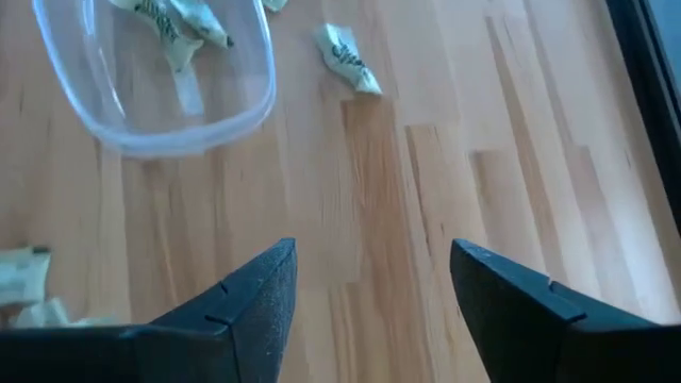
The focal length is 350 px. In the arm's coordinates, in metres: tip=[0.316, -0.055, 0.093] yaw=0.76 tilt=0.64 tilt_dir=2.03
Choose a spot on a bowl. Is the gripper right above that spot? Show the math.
Bowl: pixel (156, 112)
Going straight down, the gripper lands at: (325, 264)
Gap right in the image ~ -0.103 m
Gap up in the image ~ 0.086 m
Image right, in the arm's axes = (cos(yaw), sin(yaw)) = (cos(0.76), sin(0.76)) = (0.725, 0.689)
Image up, in the arm's axes = (-sin(yaw), cos(yaw)) = (-0.689, 0.725)
Move = gap right * image right + gap up * image up = -0.103 * (0.725, 0.689) + 0.086 * (-0.689, 0.725) = (-0.134, -0.009) m
Goal = tip + move = (0.316, -0.055) + (-0.134, -0.009) = (0.182, -0.064) m
Distance to move = sqrt((-0.134)**2 + (-0.009)**2) = 0.134 m
Lined up (within 0.02 m)? 0.134 >= 0.02, so no
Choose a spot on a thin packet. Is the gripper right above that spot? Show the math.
Thin packet: pixel (334, 37)
Going straight down, the gripper lands at: (325, 264)
Gap right in the image ~ 0.001 m
Gap up in the image ~ 0.151 m
Image right, in the arm's axes = (cos(yaw), sin(yaw)) = (cos(0.76), sin(0.76)) = (0.725, 0.689)
Image up, in the arm's axes = (-sin(yaw), cos(yaw)) = (-0.689, 0.725)
Move = gap right * image right + gap up * image up = 0.001 * (0.725, 0.689) + 0.151 * (-0.689, 0.725) = (-0.103, 0.110) m
Goal = tip + move = (0.316, -0.055) + (-0.103, 0.110) = (0.213, 0.055) m
Distance to move = sqrt((-0.103)**2 + 0.110**2) = 0.151 m
Lined up (within 0.02 m)? 0.151 >= 0.02, so no
